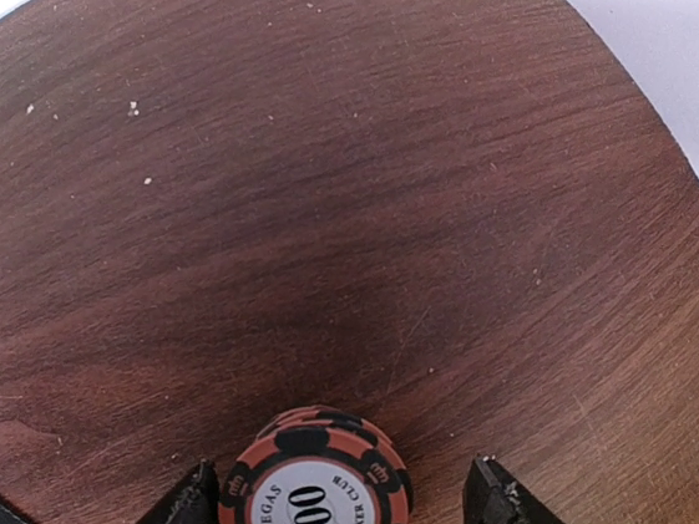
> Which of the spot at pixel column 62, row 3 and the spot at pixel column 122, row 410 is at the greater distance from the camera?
the spot at pixel column 62, row 3
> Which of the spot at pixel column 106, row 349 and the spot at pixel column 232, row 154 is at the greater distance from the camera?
the spot at pixel column 232, row 154
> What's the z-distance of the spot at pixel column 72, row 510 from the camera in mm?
105 mm
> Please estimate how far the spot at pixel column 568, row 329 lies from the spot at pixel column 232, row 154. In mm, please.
131 mm
